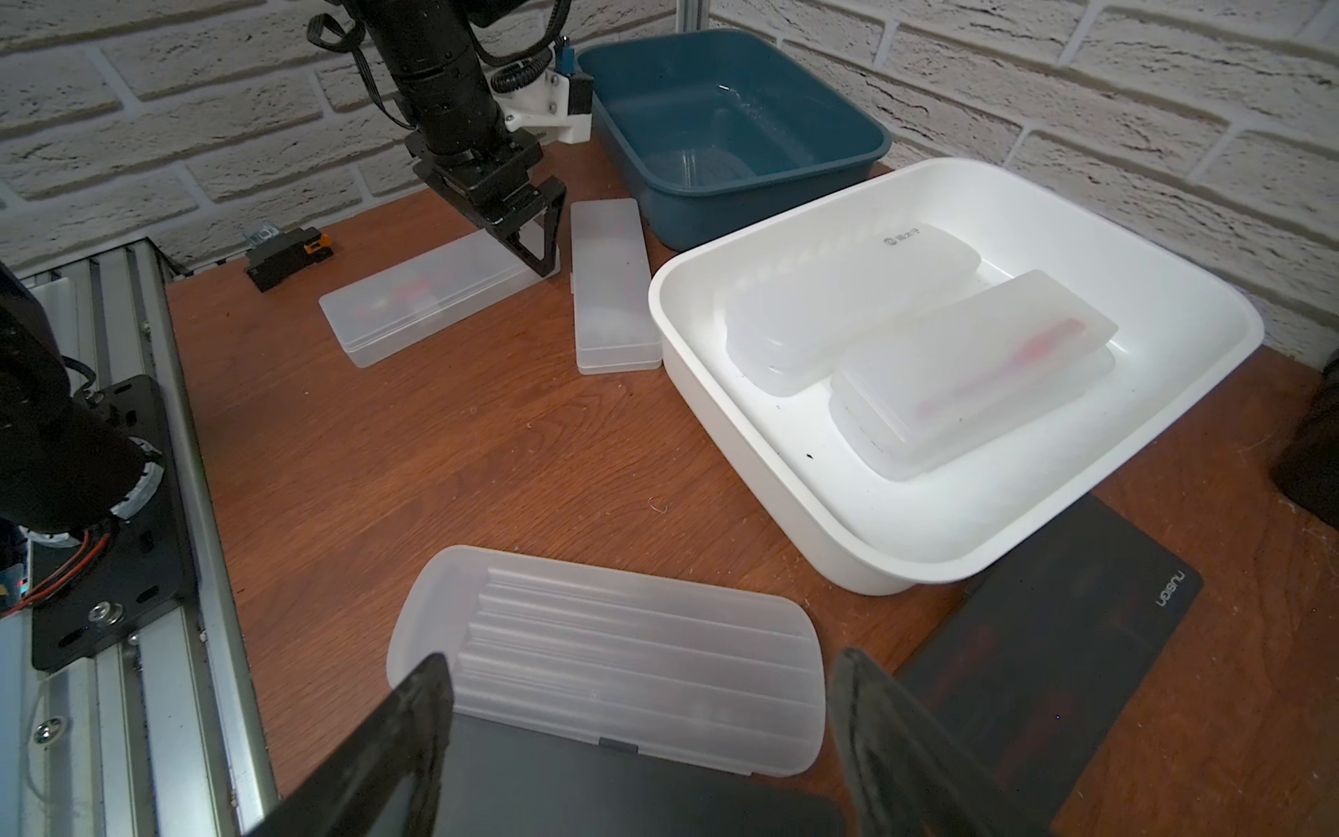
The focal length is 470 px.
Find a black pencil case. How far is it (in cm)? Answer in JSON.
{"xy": [617, 790], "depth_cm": 19.6}
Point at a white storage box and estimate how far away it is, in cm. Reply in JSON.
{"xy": [762, 449], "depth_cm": 24.4}
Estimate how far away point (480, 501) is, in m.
0.306
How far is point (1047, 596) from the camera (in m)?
0.248
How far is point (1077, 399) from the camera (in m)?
0.341
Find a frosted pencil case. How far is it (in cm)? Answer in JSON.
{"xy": [428, 301], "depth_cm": 39.4}
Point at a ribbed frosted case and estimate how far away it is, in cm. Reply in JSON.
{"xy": [607, 652], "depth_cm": 23.8}
